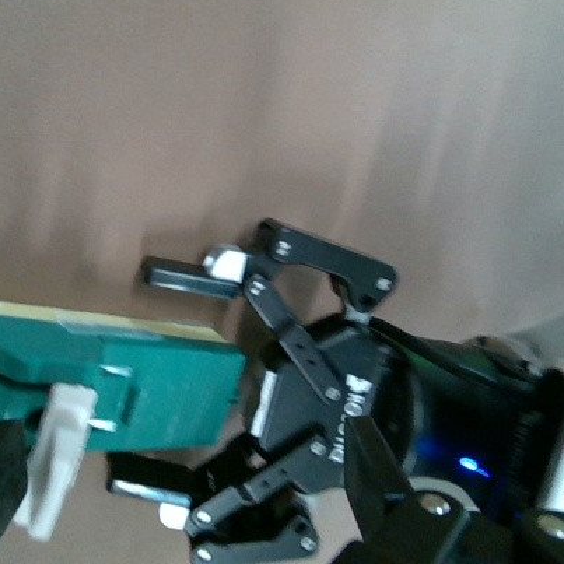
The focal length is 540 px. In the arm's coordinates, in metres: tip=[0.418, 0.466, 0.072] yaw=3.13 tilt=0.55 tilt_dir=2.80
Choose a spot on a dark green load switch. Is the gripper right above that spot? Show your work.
Dark green load switch: at (170, 384)
Spot straight below the gripper: (130, 362)
Offset right in the image ~ 0.015 m
Offset up in the image ~ -0.015 m
Image right, in the arm's axes = (cos(yaw), sin(yaw)) = (cos(3.13), sin(3.13)) = (-1.000, 0.012)
Image up, in the arm's axes = (-sin(yaw), cos(yaw)) = (-0.012, -1.000)
Move = offset right * image right + offset up * image up = 0.015 * (-1.000, 0.012) + (-0.015) * (-0.012, -1.000) = (-0.015, 0.015) m
Target = tip + move = (0.418, 0.466) + (-0.015, 0.015) = (0.403, 0.481) m
Length of the move = sqrt((-0.015)**2 + 0.015**2) = 0.021 m
Lined up (within 0.02 m)? 0.021 >= 0.02, so no
